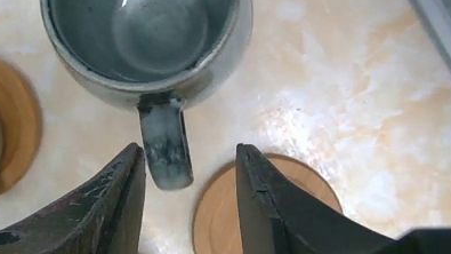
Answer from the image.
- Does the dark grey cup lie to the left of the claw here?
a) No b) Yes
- b
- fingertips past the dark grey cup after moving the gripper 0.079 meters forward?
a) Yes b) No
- b
